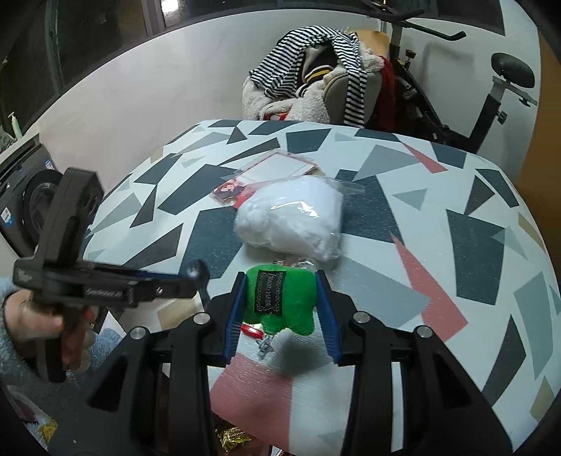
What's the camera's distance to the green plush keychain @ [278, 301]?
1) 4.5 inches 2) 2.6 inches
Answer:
1) 4.5 inches
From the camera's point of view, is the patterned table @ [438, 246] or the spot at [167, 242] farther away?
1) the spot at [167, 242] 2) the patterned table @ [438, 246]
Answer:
1) the spot at [167, 242]
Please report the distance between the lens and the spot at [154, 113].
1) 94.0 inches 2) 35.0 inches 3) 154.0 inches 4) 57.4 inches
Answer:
2) 35.0 inches
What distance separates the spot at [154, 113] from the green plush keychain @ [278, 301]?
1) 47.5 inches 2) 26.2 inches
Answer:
1) 47.5 inches
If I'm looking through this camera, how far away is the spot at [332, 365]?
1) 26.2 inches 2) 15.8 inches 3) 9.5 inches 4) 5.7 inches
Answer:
4) 5.7 inches
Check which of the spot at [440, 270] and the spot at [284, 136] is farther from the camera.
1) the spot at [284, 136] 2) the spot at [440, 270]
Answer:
1) the spot at [284, 136]
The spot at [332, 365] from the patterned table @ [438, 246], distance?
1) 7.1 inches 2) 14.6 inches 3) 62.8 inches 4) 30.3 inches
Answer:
1) 7.1 inches
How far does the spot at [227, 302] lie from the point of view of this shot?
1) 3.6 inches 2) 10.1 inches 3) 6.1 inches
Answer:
1) 3.6 inches
